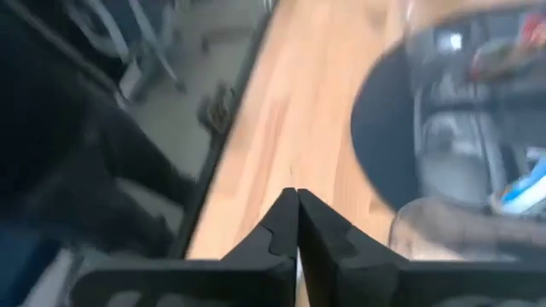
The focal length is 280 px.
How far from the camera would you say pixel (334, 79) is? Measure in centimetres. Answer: 44.2 centimetres
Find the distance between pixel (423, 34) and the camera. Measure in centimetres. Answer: 42.3 centimetres
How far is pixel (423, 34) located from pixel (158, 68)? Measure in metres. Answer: 1.753 metres
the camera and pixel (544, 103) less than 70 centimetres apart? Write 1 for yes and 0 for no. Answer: 1
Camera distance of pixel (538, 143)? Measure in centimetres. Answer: 30.0 centimetres
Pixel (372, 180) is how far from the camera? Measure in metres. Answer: 0.344 metres
